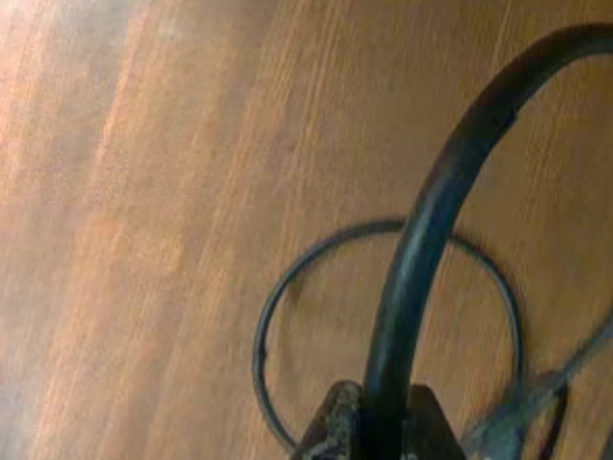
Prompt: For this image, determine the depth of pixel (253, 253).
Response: Pixel (253, 253) sits about 0.363 m away.

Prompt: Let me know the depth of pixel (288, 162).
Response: Roughly 0.359 m.

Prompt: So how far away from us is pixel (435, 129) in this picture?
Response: It's 0.357 m away.

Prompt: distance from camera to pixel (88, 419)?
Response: About 0.372 m.

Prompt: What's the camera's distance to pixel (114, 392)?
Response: Somewhere near 0.370 m.

